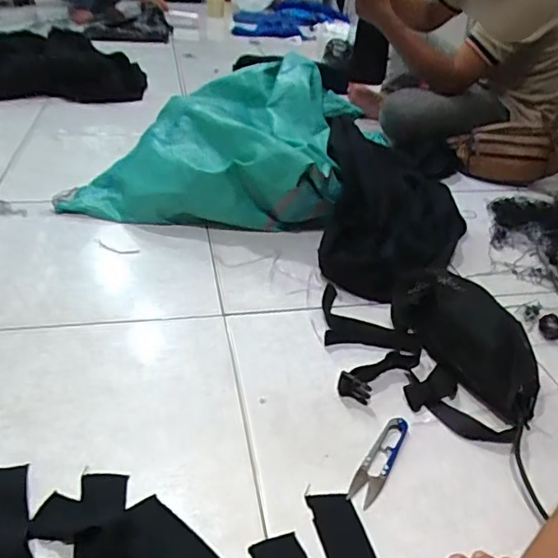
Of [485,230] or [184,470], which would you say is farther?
[485,230]

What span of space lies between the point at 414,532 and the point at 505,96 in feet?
3.73

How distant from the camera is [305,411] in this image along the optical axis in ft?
1.99

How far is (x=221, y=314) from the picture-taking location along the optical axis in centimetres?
74.7

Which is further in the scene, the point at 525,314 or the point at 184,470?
the point at 525,314

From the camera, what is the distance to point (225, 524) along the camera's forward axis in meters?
0.49

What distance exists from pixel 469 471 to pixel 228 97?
0.85m

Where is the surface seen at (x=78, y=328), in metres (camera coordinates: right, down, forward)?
(-0.265, 0.066, 0.709)

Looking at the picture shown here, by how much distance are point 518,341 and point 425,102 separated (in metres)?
0.80

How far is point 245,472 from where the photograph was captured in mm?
533

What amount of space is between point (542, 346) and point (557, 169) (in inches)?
23.00

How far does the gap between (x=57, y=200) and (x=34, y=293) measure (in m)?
0.30

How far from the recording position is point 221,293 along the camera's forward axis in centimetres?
77.9

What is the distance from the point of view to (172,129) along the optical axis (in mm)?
1014

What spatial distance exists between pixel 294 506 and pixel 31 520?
0.24 m

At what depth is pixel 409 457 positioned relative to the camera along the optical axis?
0.56 meters

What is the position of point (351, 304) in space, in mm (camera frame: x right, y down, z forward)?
(105, 38, 783)

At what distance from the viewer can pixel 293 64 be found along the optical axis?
109.2 centimetres

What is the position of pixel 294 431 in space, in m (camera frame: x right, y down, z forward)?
(0.017, 0.166, 0.583)

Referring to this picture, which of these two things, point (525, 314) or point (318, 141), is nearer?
point (525, 314)

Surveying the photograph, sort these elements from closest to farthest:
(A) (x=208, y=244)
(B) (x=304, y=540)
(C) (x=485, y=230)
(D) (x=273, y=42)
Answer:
(B) (x=304, y=540), (A) (x=208, y=244), (C) (x=485, y=230), (D) (x=273, y=42)

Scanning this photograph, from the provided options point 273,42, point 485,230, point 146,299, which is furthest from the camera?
point 273,42

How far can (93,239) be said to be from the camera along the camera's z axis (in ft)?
2.94
